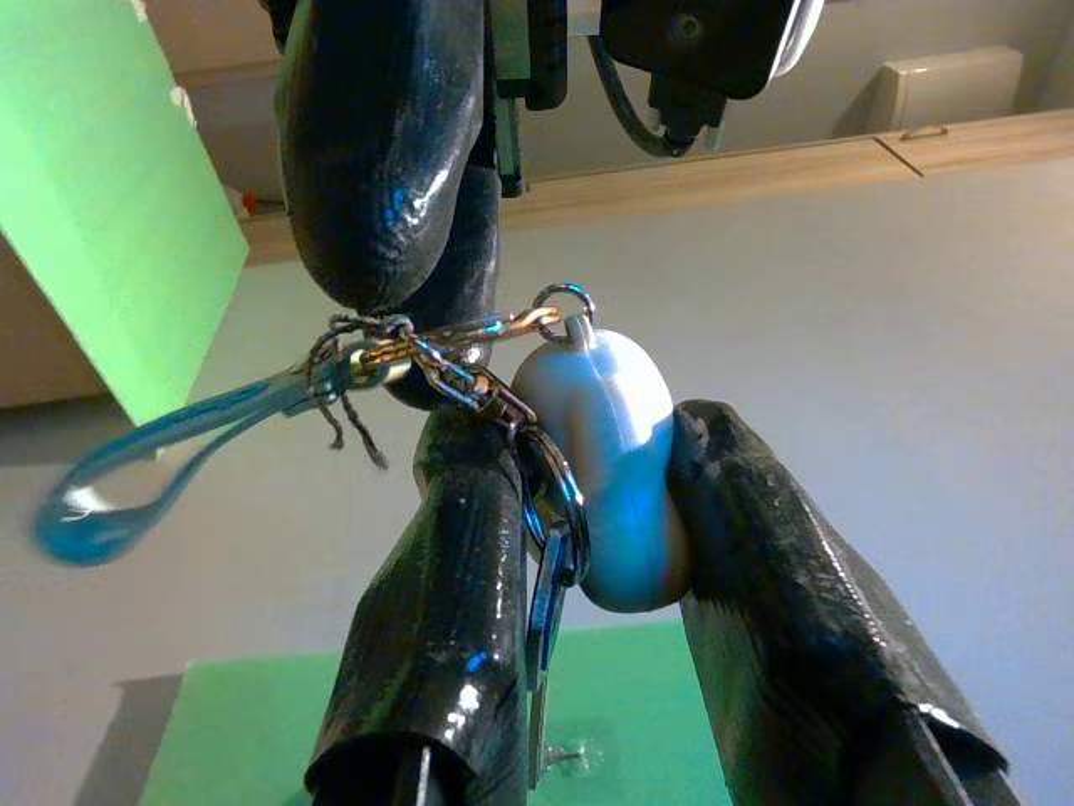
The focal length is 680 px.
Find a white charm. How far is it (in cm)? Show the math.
Position in the image: (609, 460)
Edges: (570, 327), (664, 605)
Size in pixels = sqrt((664 - 570)**2 + (605 - 327)**2) = 293 px
Actual size ~ 3.9 cm
Depth = focal length * actual size / size in pixels = 680 * 3.9 / 293 = 9.1 cm
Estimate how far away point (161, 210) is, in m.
0.829
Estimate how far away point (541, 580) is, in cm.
7.9
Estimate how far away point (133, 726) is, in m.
0.529
